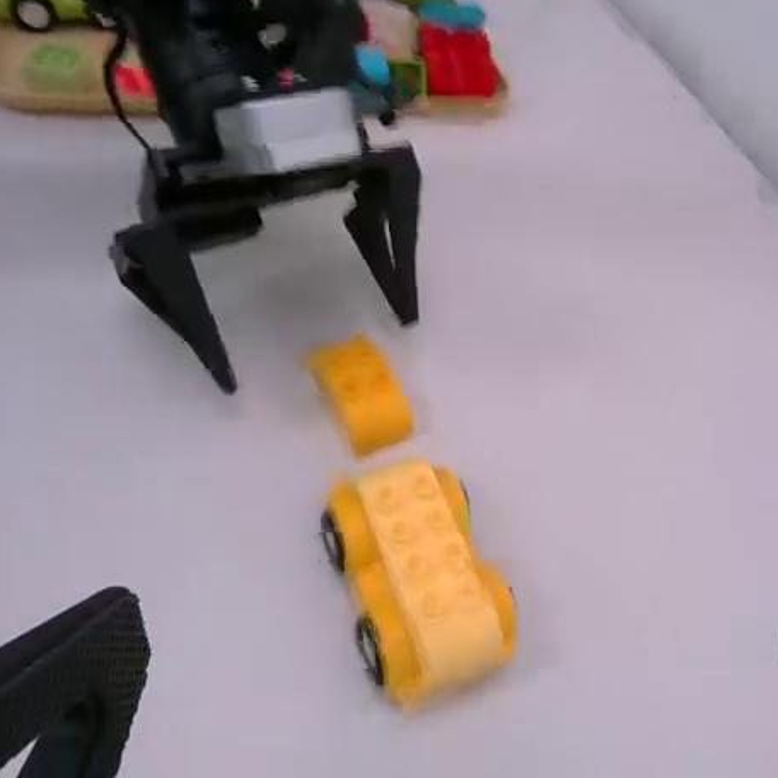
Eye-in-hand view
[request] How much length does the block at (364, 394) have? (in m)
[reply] 0.059 metres.
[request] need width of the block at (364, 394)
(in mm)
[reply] 37 millimetres.
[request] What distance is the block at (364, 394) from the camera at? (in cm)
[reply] 32.2 centimetres.
